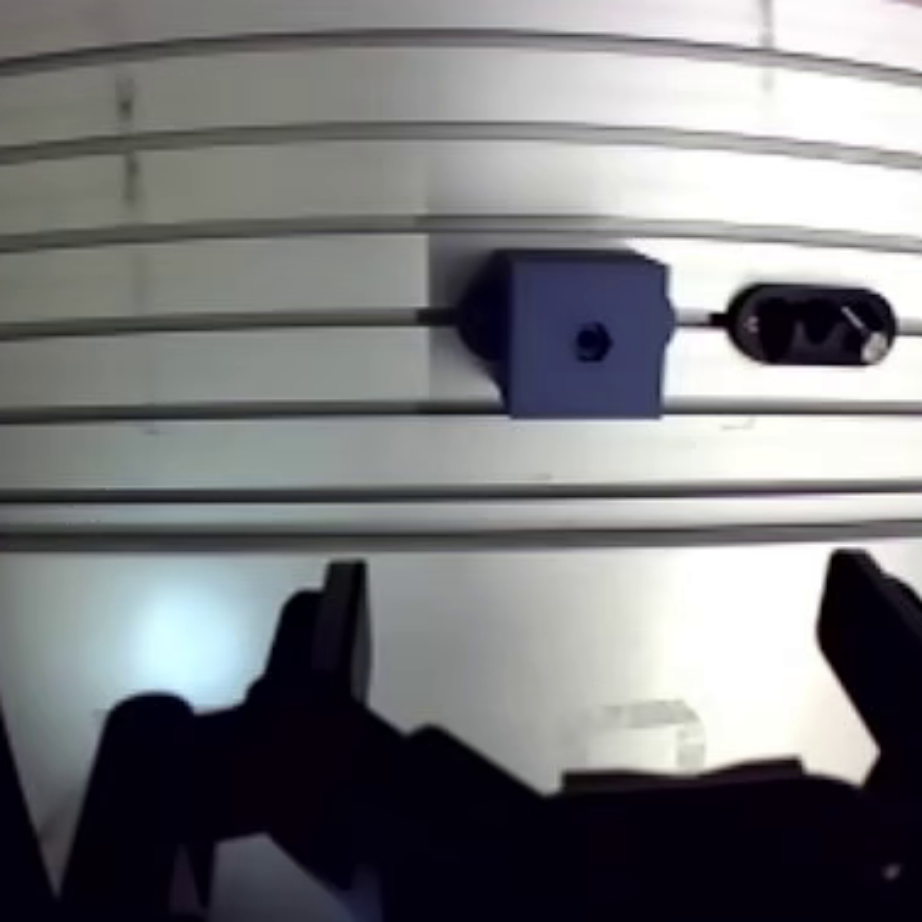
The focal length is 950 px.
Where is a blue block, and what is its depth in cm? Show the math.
Position in the image: (562, 312)
Opposite edges: (565, 251), (565, 418)
Apparent size = 418 - 251 = 167 px
True size: about 7.9 cm
Distance = focal length * true size / apparent size = 950 * 7.9 / 167 = 44.9 cm
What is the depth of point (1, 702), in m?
0.553
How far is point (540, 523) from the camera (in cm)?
53.9
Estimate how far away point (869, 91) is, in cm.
46.0
